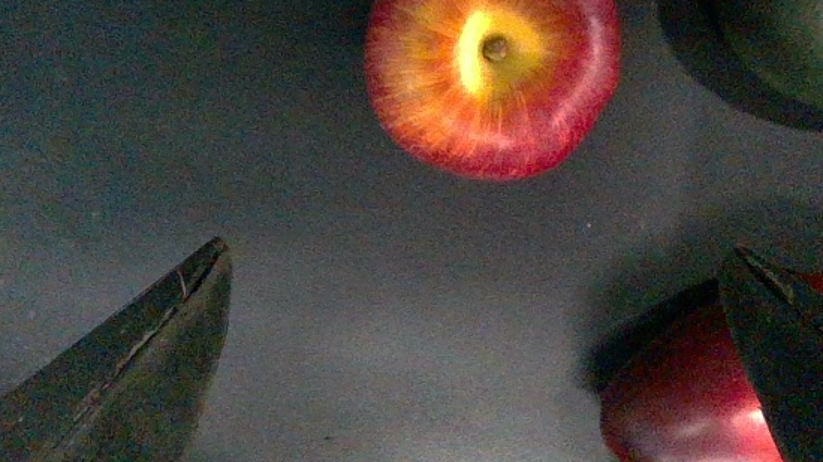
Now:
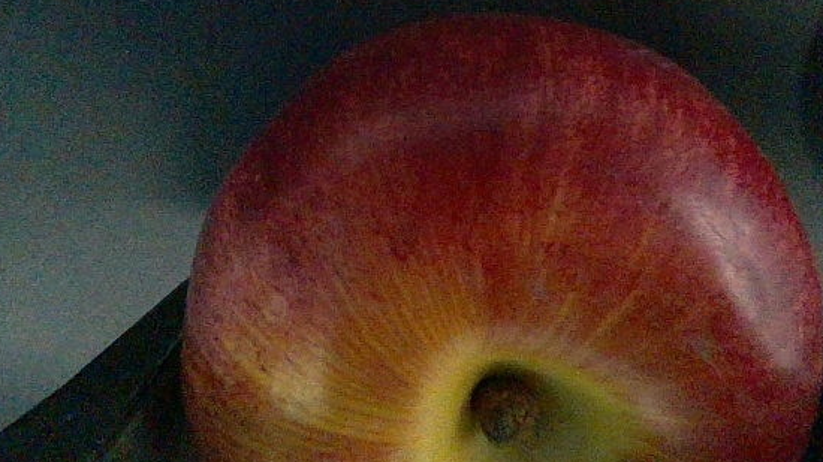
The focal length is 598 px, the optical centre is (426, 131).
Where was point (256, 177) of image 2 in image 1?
out of view
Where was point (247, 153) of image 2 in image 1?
out of view
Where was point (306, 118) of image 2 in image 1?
out of view
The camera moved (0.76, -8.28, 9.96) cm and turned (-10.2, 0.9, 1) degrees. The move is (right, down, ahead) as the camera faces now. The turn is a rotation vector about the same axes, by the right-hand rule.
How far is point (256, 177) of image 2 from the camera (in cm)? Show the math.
In image 1: out of view, so can't triangulate
Depth ≈ 6.3 cm
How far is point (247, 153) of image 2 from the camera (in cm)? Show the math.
In image 1: out of view, so can't triangulate
Depth ≈ 6.7 cm
